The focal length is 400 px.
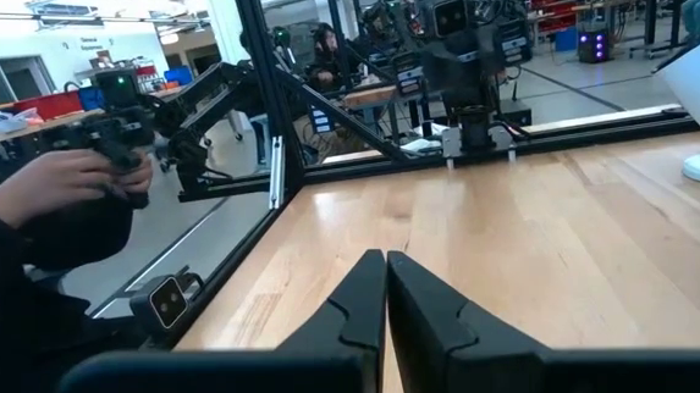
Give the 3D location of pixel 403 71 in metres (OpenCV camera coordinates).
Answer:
(0.075, -0.175, 0.556)

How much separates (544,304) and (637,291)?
3.06 inches

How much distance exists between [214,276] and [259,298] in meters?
0.101

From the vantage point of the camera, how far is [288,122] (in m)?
0.772

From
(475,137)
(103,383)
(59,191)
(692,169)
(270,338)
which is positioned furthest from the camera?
(475,137)

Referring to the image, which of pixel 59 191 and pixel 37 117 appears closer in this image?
pixel 59 191

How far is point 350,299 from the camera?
0.243 ft

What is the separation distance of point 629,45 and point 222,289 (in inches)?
233.00

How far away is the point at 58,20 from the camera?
4.492 m

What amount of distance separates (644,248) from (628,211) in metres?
0.083

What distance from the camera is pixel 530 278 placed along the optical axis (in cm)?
38.3

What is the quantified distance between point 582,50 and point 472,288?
5.675m

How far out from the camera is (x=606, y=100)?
11.289ft

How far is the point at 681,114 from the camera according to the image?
66.8cm

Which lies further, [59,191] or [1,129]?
[1,129]

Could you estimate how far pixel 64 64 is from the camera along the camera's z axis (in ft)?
15.006

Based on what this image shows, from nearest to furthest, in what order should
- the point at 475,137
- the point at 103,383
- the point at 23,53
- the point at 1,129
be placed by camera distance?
the point at 103,383 → the point at 475,137 → the point at 1,129 → the point at 23,53

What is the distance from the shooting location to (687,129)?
2.118 feet

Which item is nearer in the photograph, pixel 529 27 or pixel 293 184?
pixel 529 27

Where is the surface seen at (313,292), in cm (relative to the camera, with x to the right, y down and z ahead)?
(-4.1, 10.7, 44.2)

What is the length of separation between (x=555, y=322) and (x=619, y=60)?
582.9 centimetres

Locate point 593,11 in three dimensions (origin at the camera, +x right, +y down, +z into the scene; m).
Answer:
(2.943, -2.238, 4.770)

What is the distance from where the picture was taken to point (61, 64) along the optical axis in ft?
14.959
